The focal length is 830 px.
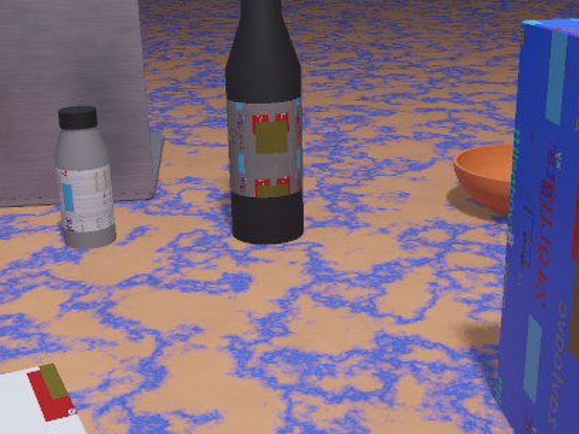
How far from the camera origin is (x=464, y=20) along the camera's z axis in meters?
2.28

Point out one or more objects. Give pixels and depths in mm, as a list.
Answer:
- bottle (264, 109): 632 mm

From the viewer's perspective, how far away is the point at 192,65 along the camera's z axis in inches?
63.46

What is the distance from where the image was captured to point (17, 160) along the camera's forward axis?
2.477ft

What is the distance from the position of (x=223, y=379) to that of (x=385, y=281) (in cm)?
17.1

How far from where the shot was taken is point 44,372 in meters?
0.41

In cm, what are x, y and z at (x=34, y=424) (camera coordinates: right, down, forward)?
(-11.5, 9.4, 36.9)

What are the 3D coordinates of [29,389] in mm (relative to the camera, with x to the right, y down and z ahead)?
(-127, 84, 399)

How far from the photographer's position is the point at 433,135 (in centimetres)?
101.3

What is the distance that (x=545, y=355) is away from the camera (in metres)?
0.37

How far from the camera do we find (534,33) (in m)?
0.36

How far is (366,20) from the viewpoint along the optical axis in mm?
2354

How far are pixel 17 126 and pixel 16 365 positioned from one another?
0.32m
